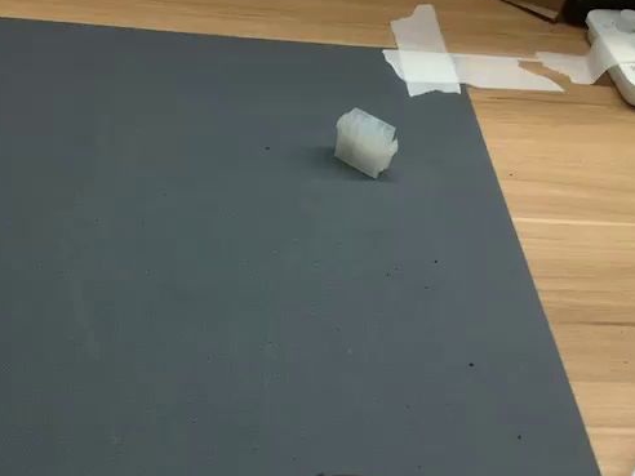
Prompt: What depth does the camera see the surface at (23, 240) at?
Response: ~12.5 inches

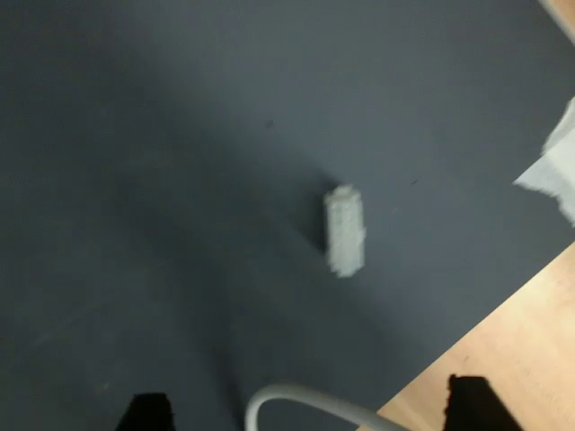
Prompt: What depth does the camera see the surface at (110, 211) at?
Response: ~8.2 inches

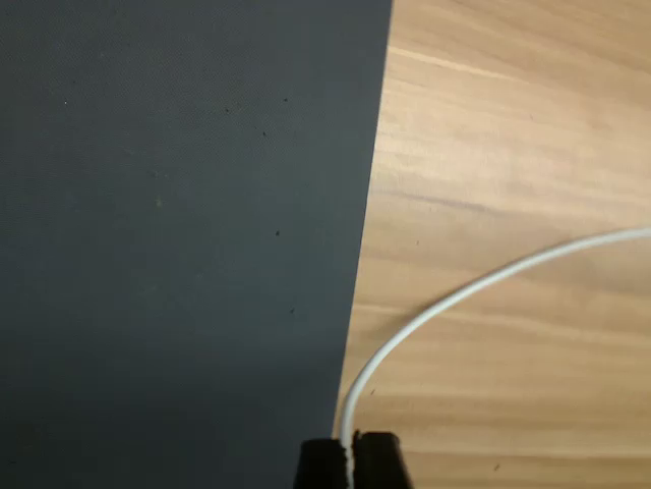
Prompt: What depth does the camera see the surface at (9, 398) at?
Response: ~8.7 inches

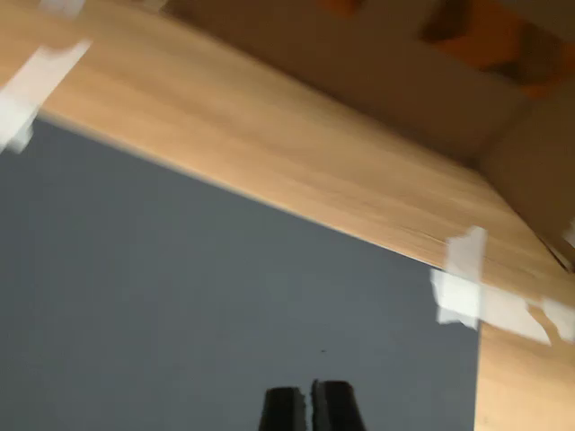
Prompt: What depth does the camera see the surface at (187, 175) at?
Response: ~16.4 inches

